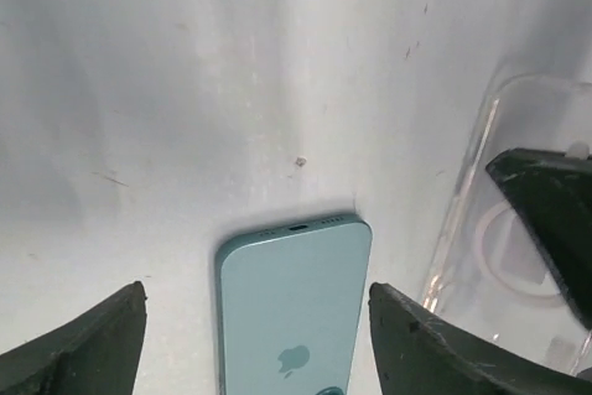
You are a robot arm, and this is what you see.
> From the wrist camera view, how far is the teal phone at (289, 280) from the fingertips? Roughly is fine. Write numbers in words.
Seven centimetres.
